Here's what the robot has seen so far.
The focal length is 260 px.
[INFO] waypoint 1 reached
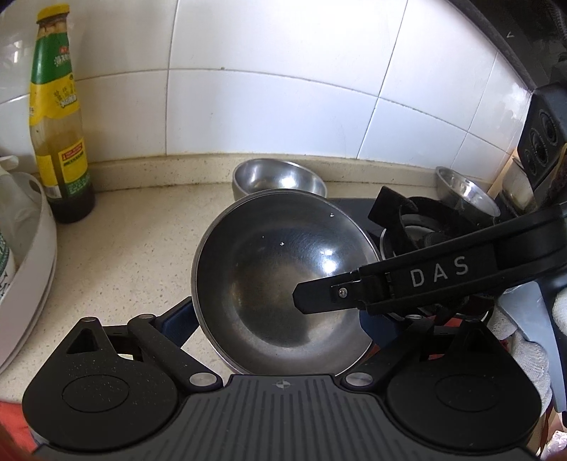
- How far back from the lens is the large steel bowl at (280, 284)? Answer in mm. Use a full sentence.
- The distance between the lens and the large steel bowl at (280, 284) is 172 mm.
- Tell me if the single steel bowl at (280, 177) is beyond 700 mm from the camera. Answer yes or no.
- no
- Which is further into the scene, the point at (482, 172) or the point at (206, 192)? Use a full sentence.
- In terms of distance to the camera, between the point at (482, 172) and the point at (206, 192) the larger belongs to the point at (482, 172).
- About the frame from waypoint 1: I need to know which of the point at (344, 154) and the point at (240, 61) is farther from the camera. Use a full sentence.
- Comparing the point at (240, 61) and the point at (344, 154), the more distant object is the point at (344, 154).
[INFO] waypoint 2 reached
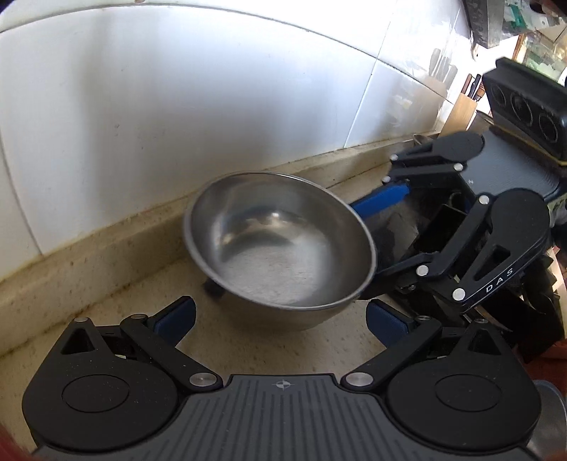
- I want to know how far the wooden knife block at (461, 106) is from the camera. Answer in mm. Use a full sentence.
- The camera sees the wooden knife block at (461, 106) at a depth of 626 mm.
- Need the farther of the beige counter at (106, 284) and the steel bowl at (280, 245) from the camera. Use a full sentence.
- Of the pair the beige counter at (106, 284) and the steel bowl at (280, 245), the one farther out is the steel bowl.
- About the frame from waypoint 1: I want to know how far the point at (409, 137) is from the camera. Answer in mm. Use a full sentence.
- From where the picture was taken, the point at (409, 137) is about 458 mm away.
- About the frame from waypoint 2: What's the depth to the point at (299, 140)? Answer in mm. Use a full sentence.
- From where the picture was taken, the point at (299, 140) is about 222 mm away.
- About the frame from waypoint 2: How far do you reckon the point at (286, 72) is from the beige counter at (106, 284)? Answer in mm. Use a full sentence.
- The estimated distance from the beige counter at (106, 284) to the point at (286, 72) is 182 mm.
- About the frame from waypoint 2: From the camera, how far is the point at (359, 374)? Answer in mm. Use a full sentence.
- From where the picture was taken, the point at (359, 374) is about 62 mm away.
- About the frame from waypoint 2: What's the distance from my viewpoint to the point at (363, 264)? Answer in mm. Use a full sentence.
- The camera sees the point at (363, 264) at a depth of 166 mm.
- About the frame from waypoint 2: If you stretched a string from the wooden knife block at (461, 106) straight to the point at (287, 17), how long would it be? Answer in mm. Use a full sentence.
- Measured point to point, the wooden knife block at (461, 106) and the point at (287, 17) are 808 mm apart.
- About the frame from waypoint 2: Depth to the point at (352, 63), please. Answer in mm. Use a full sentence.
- The range from the camera to the point at (352, 63) is 202 mm.
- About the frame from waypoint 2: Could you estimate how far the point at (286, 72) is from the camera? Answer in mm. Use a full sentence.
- In camera coordinates, the point at (286, 72) has a depth of 160 mm.
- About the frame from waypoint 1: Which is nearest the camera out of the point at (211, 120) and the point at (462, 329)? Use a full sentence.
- Looking at the point at (211, 120) and the point at (462, 329), what sits nearer the lens is the point at (462, 329).
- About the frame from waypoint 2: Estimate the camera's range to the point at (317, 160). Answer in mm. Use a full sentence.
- Measured from the camera, the point at (317, 160) is 257 mm away.
